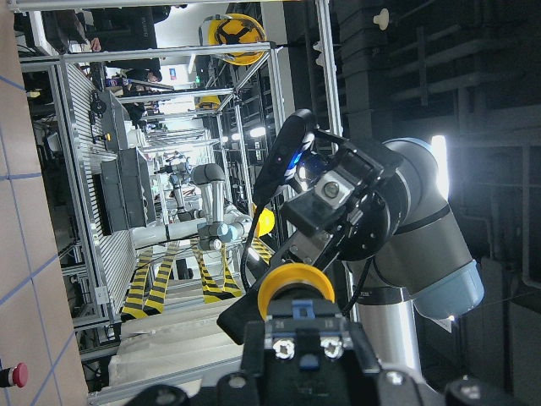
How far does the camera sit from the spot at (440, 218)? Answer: 40.0 cm.
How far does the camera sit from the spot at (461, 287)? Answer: 39.6 cm.
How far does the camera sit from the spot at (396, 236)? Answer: 40.8 cm.
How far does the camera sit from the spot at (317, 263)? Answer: 26.9 cm.
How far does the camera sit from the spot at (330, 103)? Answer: 142.1 cm.
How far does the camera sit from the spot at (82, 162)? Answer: 160.2 cm.
